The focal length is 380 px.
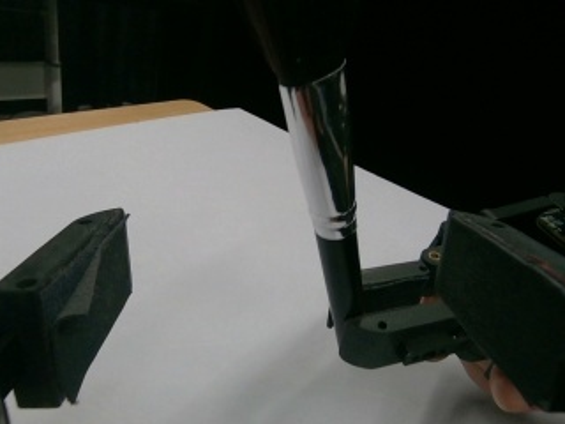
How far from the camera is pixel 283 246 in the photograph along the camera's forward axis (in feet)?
1.067

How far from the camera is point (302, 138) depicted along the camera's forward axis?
0.088 metres

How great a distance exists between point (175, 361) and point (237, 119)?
423 millimetres

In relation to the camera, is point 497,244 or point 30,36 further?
point 30,36

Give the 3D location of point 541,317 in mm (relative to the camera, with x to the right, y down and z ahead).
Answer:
(45, 18, 71)

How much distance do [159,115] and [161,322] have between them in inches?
15.70

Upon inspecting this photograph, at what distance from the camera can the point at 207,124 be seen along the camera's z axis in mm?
516

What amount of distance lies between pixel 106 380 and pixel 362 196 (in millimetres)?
337

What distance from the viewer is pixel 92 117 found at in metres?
0.482

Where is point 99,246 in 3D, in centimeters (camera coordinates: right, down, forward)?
(-3.8, 0.7, 7.5)

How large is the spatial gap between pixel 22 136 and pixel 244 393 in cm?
36.9

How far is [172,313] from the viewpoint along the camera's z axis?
0.232m

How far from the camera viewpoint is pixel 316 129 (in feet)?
0.279

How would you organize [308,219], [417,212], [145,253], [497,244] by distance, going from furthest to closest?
[417,212] > [308,219] > [145,253] > [497,244]

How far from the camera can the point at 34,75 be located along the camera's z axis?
149.0cm

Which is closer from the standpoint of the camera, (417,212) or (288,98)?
(288,98)

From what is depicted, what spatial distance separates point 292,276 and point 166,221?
0.111m

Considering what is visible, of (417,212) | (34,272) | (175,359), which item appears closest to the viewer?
(34,272)

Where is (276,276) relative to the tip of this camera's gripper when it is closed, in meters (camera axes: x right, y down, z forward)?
(-0.004, 0.041, 0.176)

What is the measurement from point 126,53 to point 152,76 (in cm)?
24.6

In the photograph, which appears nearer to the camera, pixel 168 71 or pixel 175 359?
pixel 175 359

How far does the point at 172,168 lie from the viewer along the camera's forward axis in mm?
386

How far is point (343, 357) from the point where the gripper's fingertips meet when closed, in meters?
0.062

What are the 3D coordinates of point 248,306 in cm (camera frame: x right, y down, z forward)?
(-2.4, 6.3, 25.6)

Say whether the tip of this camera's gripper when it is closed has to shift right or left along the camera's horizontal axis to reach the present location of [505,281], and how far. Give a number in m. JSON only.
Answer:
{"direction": "right", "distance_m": 0.044}

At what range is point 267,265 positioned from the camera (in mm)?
298

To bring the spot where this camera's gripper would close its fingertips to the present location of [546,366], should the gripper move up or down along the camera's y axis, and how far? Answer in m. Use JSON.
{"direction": "down", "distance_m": 0.019}
